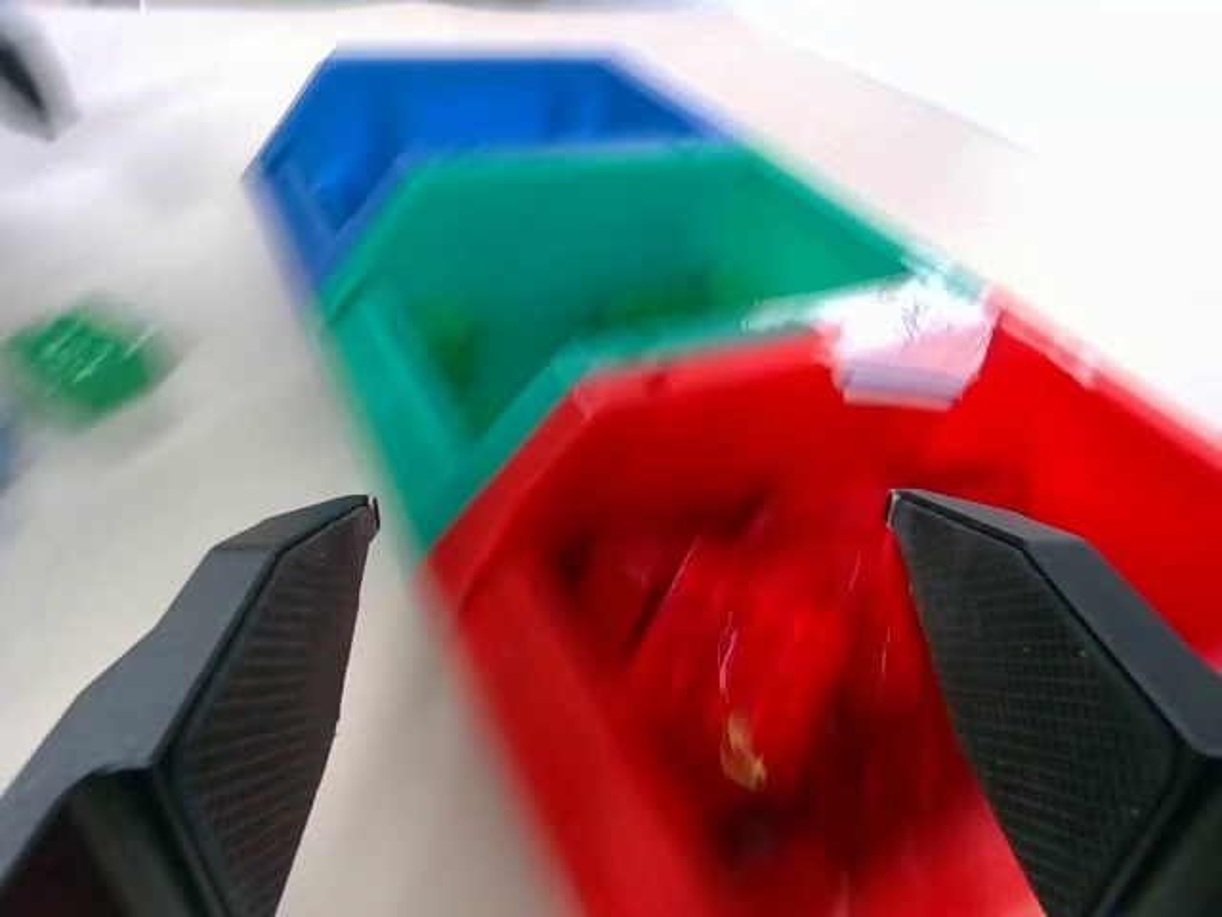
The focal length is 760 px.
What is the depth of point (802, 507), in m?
0.200
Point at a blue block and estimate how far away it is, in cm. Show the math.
Pixel: (371, 115)
Opposite edges: (258, 197), (618, 63)
Size in the image = sqrt((618 - 258)^2 + (197 - 63)^2) = 384 px
Real size: about 17.7 cm
Depth = focal length * real size / size in the image = 760 * 17.7 / 384 = 35.0 cm
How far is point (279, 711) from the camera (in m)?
0.070
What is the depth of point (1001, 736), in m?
0.077
